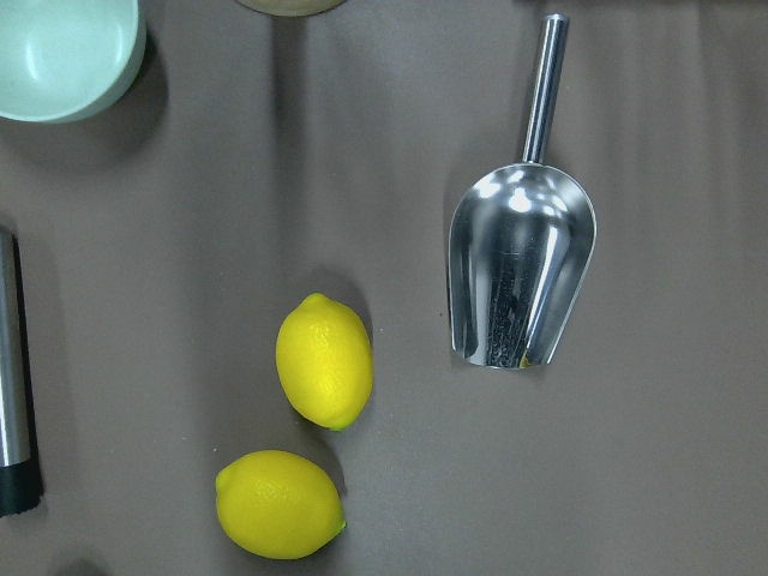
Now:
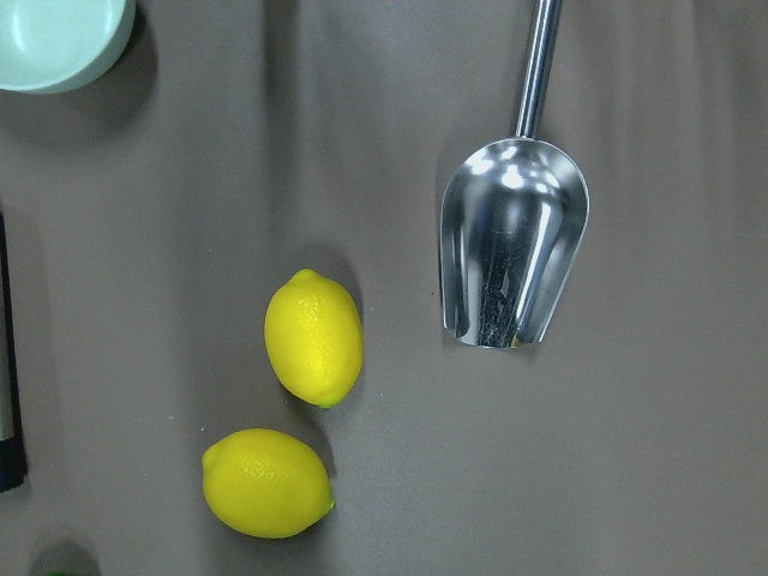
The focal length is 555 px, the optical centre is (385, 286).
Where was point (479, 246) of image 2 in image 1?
[487, 267]
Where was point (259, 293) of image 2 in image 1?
[270, 315]
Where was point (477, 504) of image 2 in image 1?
[487, 523]
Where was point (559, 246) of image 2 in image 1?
[567, 268]
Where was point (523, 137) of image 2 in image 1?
[530, 162]
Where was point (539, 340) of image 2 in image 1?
[547, 361]
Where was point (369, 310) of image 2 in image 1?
[378, 331]
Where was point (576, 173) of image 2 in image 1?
[583, 197]
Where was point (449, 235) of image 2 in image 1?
[457, 257]
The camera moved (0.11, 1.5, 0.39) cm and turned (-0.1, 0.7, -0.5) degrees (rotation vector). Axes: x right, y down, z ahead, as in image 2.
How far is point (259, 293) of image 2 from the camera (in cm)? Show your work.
In image 1: (270, 315)
Lens distortion: small
With the camera's turn undone = (270, 315) rotated by (0.1, -0.7, 0.5) degrees = (263, 313)
Disparity in y = 313 - 293 = 20 px
Pixels from centre = 313 - 286 = 27 px
Depth = (focal length × move down - pixels from centre × move ahead) / disparity = (555 × 1.5 - 27 × 0.39) / 20 = (832.5 - 10.53) / 20 = 821.97 / 20 = 41.1 cm
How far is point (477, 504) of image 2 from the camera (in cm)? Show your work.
In image 1: (487, 523)
Lens distortion: small
With the camera's turn undone = (487, 523) rotated by (0.1, -0.7, 0.5) degrees = (478, 522)
Disparity in y = 522 - 504 = 18 px
Pixels from centre = 522 - 286 = 236 px
Depth = (focal length × move down - pixels from centre × move ahead) / disparity = (555 × 1.5 - 236 × 0.39) / 18 = (832.5 - 92.04) / 18 = 740.46 / 18 = 41.1 cm
